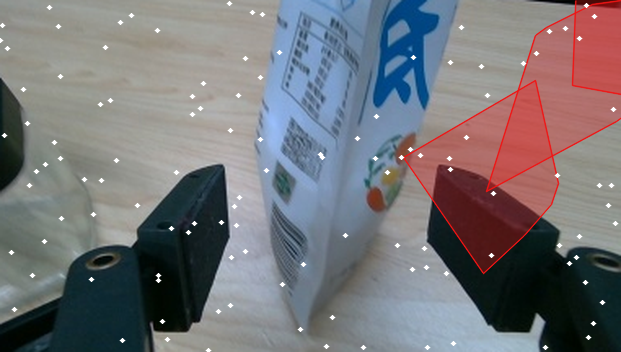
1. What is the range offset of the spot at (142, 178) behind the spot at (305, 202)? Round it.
Roughly 12cm.
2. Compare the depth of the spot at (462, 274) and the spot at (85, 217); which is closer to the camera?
The spot at (462, 274) sits closer.
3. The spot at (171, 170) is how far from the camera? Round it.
Close to 22cm.
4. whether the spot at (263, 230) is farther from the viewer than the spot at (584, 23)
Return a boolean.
False
